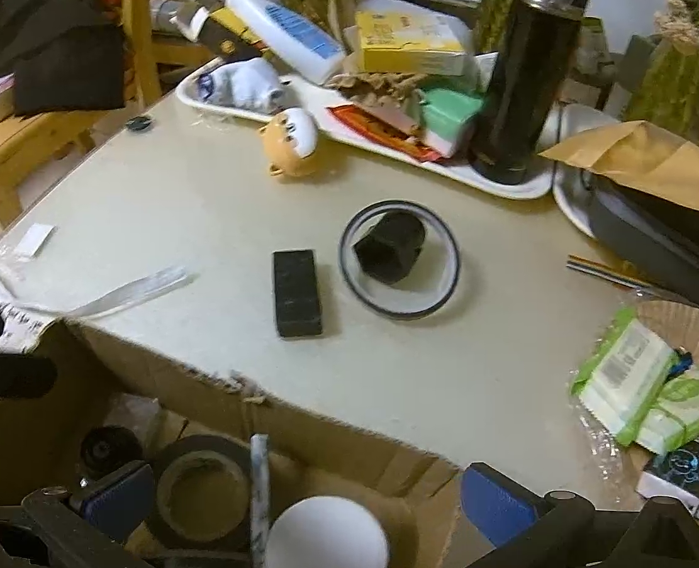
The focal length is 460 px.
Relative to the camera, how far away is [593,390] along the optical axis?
0.914ft

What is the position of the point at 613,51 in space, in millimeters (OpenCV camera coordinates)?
(496, -451, 708)

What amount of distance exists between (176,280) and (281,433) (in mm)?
162

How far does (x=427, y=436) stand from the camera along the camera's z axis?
0.282 metres

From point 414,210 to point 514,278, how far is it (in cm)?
10.5

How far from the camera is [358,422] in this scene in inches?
11.22

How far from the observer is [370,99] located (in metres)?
0.429

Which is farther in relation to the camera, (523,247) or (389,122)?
(389,122)

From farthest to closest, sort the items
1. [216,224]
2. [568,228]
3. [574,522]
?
1. [568,228]
2. [216,224]
3. [574,522]

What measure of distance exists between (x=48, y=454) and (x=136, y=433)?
5.8cm

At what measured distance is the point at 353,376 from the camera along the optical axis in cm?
30.6

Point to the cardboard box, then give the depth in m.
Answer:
(347, 438), 0.213 m

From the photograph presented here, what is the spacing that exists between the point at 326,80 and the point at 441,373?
1.240 ft

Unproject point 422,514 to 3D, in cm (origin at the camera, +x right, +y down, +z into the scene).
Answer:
(4.1, 12.0, 22.6)

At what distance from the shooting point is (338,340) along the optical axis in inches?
12.67

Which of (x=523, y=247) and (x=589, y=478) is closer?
(x=589, y=478)

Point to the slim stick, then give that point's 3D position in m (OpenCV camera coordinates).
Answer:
(259,482), at (-0.044, 0.098, 0.217)

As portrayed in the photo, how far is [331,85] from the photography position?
0.437m

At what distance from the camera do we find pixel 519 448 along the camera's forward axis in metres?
0.282
